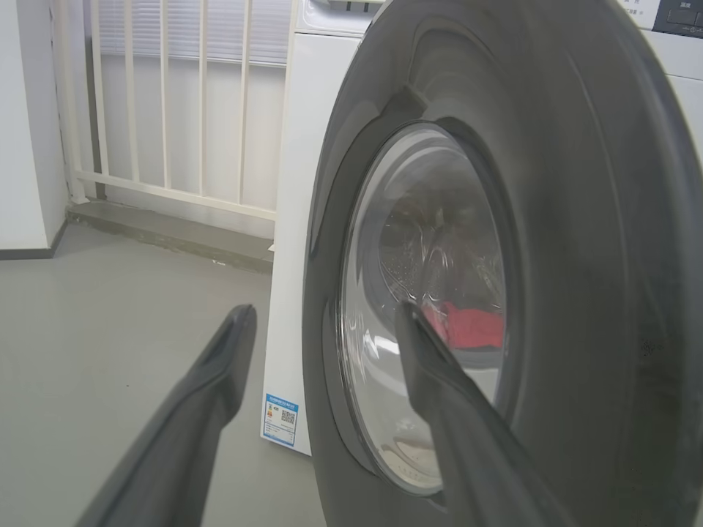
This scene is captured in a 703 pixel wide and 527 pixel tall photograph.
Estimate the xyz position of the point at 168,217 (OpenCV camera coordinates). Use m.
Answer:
(-1.015, -0.253, 1.904)

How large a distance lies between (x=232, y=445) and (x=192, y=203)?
1337 millimetres

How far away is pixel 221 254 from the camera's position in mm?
1664

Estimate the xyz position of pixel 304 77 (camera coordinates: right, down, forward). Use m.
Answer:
(-0.064, -0.252, 0.486)

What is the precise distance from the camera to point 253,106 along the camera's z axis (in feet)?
4.965

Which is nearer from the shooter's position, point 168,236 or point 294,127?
point 294,127

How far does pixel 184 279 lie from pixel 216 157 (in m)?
0.599

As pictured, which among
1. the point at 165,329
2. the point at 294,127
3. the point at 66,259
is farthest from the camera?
the point at 66,259

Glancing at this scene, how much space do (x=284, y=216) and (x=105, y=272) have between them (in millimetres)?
1246

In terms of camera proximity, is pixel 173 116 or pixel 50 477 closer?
pixel 50 477

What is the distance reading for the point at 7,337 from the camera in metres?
0.904

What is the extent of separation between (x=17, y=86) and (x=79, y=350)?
1.082m

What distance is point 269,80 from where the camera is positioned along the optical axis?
1.465 metres

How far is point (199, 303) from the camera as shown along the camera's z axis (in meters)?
1.268

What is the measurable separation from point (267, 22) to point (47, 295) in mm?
1312

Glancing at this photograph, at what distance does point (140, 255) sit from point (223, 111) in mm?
776

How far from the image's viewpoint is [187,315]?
117.5cm

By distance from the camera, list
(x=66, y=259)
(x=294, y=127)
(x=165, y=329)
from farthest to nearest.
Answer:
(x=66, y=259) → (x=165, y=329) → (x=294, y=127)

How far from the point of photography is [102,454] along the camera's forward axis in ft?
2.070

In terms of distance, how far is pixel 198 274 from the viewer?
1.505 m

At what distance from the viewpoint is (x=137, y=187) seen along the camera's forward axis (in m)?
1.765

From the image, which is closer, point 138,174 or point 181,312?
point 181,312

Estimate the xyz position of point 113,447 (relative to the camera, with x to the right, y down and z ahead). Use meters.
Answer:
(-0.473, 0.368, 0.645)
